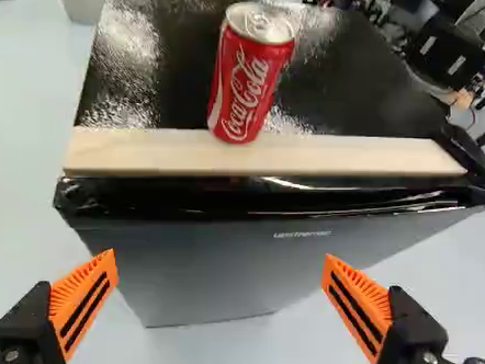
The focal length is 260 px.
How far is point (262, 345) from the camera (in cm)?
88.8
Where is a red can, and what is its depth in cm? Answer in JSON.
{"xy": [250, 77], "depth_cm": 20.5}
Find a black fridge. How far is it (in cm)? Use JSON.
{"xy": [224, 256], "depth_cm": 34.0}
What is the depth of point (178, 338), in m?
0.847
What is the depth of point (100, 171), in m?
0.232
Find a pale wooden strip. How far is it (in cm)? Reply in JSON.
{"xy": [146, 149], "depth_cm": 25.2}
